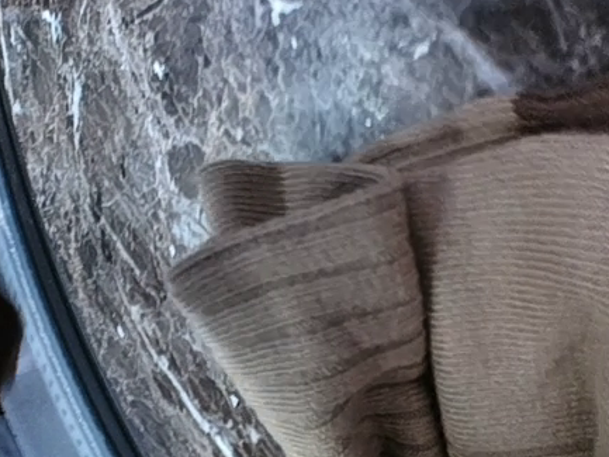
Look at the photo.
Of the two, the point at (312,245) and the point at (208,107), the farther is the point at (208,107).
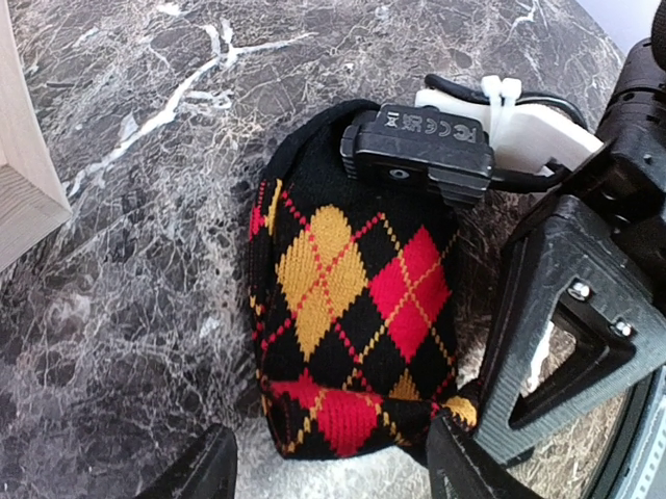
Of the two, the point at (79,245) and the point at (179,75), the farther is the point at (179,75).
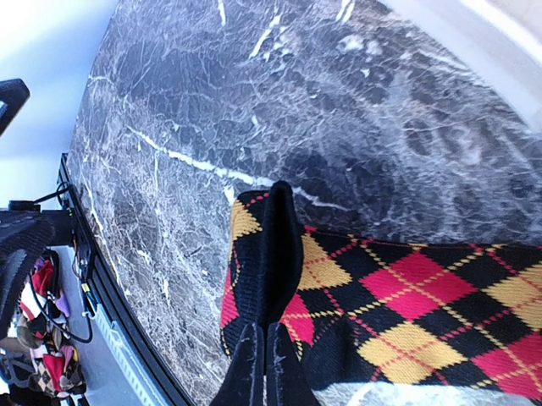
Of the two, the point at (467,353) and the point at (255,77), the farther is the point at (255,77).
